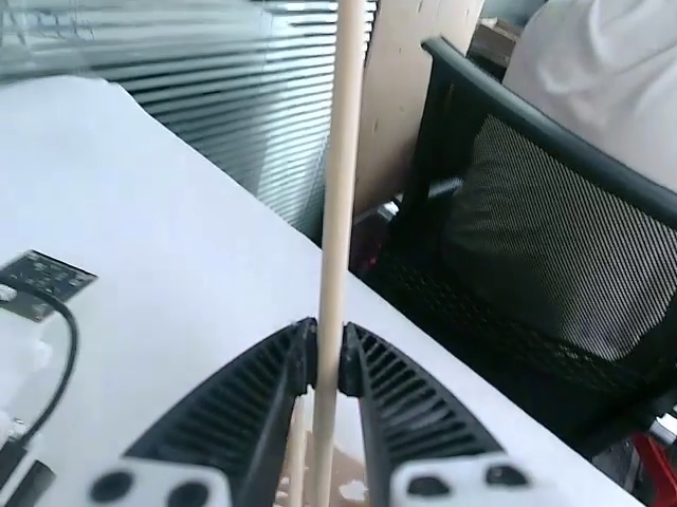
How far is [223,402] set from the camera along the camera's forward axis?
97 millimetres

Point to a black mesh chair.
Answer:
(541, 221)

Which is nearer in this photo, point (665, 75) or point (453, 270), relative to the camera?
point (665, 75)

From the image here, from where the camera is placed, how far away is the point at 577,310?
0.572 metres

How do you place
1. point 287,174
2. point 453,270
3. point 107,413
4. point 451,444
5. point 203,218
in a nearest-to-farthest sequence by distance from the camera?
point 451,444
point 107,413
point 203,218
point 453,270
point 287,174

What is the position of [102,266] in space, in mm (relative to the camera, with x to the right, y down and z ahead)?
(-199, 19, 417)

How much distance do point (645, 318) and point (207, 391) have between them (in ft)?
1.863

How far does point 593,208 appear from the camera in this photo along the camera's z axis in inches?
20.09

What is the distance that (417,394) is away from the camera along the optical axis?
0.099m

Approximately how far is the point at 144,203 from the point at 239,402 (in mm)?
432

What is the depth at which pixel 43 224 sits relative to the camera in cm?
43.1

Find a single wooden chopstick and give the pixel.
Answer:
[342,158]

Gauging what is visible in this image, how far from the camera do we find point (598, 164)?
0.478m

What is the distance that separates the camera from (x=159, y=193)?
1.651ft

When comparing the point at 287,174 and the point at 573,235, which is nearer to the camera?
the point at 573,235

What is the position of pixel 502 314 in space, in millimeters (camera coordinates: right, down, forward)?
(231, 94, 654)

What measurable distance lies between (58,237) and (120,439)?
7.79 inches

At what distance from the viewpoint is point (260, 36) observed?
2.664 feet

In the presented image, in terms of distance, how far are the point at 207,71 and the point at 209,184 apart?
1.054ft
